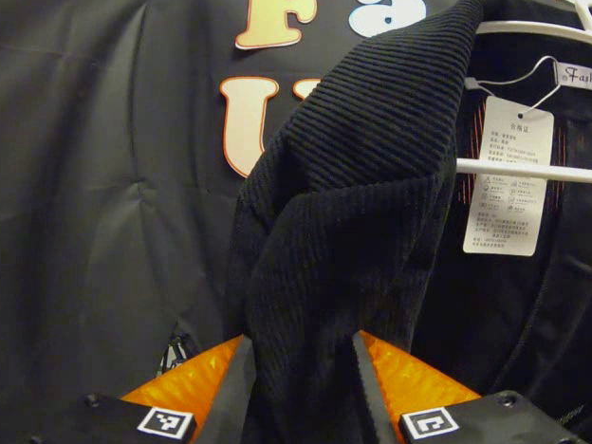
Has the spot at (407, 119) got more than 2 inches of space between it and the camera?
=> yes
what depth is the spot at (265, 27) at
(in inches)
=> 28.4
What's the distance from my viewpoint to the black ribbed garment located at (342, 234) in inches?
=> 4.0
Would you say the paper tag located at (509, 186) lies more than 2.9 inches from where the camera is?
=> yes
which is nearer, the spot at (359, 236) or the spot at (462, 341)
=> spot at (359, 236)
